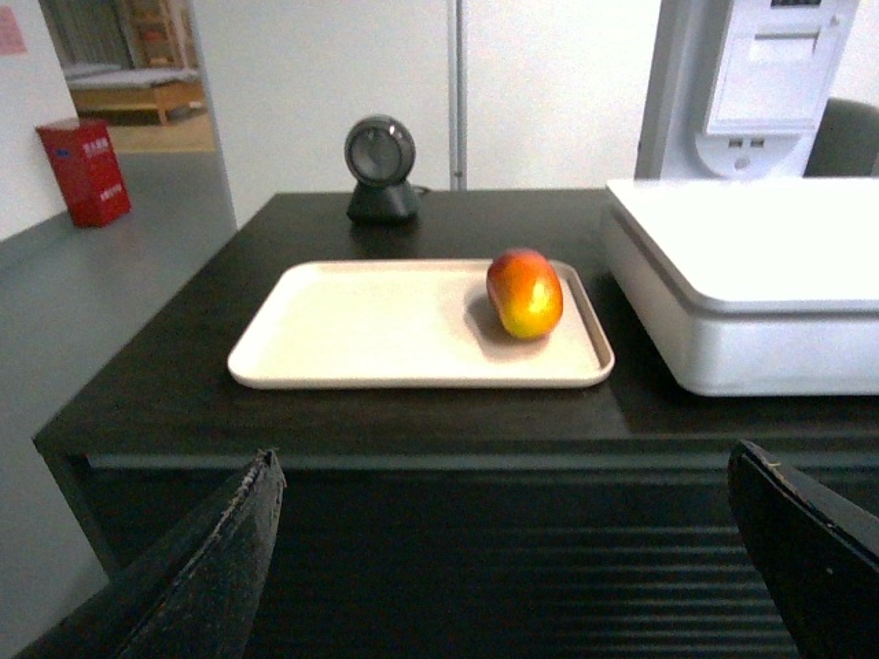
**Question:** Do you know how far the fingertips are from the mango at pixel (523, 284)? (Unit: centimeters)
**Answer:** 36.7 centimeters away.

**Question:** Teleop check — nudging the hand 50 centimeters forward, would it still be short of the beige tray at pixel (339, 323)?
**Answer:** No

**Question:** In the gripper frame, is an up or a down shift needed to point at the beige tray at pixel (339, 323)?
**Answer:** It's down in the gripper's frame.

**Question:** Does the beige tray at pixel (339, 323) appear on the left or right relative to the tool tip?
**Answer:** Hmm, left.

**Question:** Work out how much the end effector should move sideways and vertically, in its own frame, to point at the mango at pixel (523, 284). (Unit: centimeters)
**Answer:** The gripper should go 5.2 centimeters right and 12.2 centimeters down.

